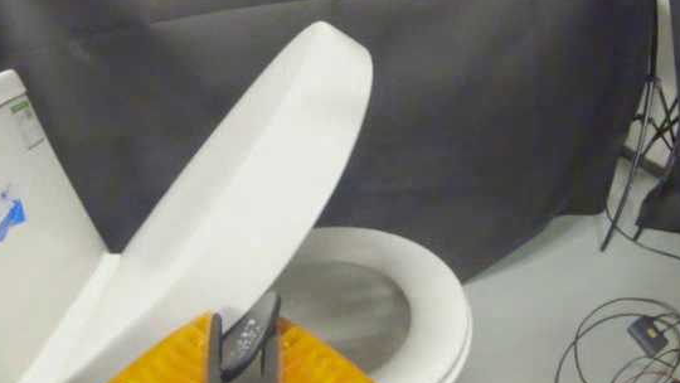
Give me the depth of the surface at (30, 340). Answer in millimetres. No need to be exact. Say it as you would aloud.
Three hundred thirty-nine millimetres.
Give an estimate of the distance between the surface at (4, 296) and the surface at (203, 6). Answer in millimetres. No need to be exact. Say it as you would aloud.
Five hundred twenty-eight millimetres.
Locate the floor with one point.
(533, 324)
